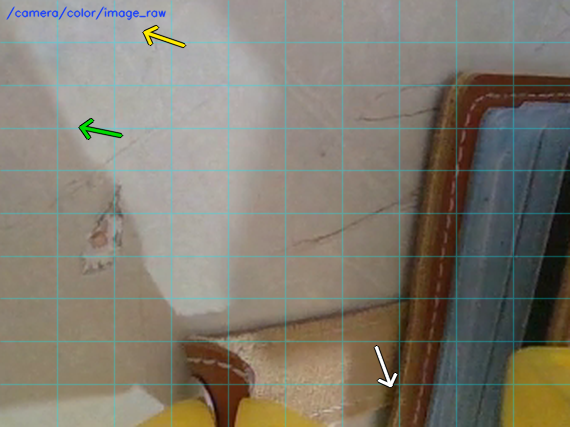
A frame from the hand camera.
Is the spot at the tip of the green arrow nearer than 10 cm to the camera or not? Yes
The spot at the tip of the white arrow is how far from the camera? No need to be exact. 13 cm
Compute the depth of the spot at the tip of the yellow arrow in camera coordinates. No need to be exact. 8 cm
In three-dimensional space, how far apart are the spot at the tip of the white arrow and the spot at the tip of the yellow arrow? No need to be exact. 8 cm
